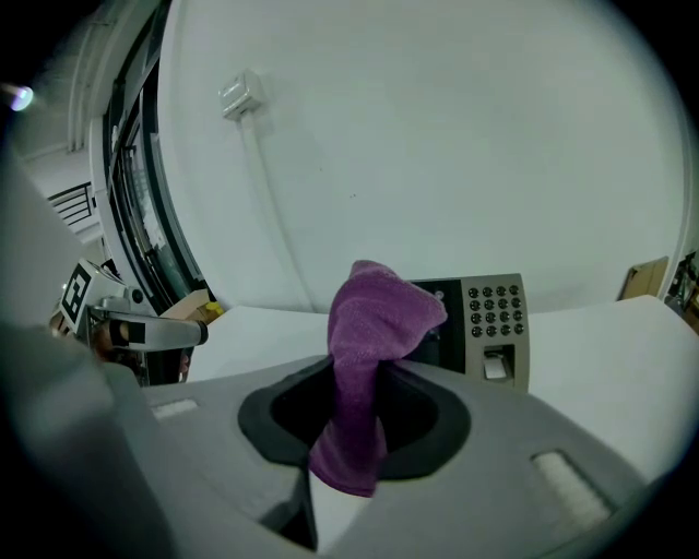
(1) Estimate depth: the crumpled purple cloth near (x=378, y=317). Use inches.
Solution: Approx. 3.8in.
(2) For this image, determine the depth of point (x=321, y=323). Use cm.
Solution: Approx. 32.4cm.
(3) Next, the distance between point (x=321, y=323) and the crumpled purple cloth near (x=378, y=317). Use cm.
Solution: Approx. 25.1cm.
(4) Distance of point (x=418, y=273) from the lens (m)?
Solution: Approx. 0.311m.
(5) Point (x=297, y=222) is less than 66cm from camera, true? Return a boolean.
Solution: True
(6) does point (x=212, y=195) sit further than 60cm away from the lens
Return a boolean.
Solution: False
